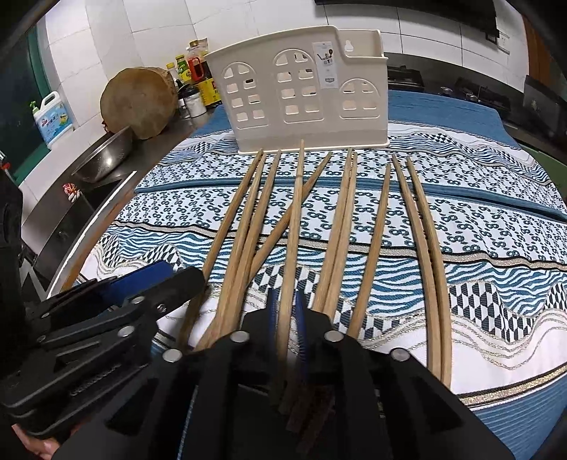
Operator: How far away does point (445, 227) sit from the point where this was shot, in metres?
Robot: Point (445, 227) sits about 0.135 m away.
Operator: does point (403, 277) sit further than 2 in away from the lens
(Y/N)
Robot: Y.
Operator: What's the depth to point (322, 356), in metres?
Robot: Maybe 0.074 m.
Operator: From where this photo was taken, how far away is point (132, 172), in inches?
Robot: Approximately 16.6 in.
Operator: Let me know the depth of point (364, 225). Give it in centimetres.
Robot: I'd estimate 15.4 cm.
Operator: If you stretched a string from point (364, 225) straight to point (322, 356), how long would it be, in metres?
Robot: Best guess: 0.107 m.
